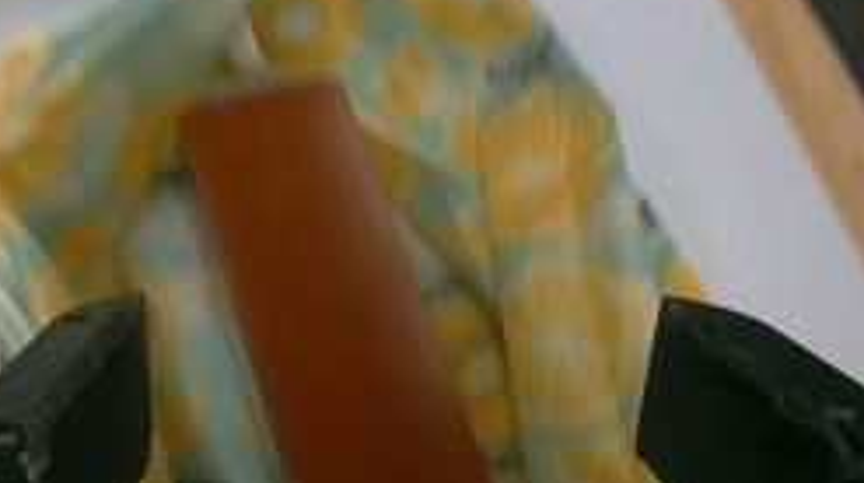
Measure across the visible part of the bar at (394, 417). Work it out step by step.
True size ≈ 4.5 cm
Edge pixels: (285, 453), (455, 397)
Size in the image = √((455 - 285)² + (453 - 397)²) = 179 px
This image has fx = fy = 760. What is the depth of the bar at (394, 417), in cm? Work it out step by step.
Distance from the camera = focal length · true size / size in the image = 760 · 4.5 / 179 = 19.1 cm
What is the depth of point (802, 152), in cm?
33.2
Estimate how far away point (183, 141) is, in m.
0.20
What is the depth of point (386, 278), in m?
0.20
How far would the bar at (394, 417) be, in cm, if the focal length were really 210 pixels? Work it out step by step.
Distance from the camera = focal length · true size / size in the image = 210 · 4.5 / 179 = 5.3 cm
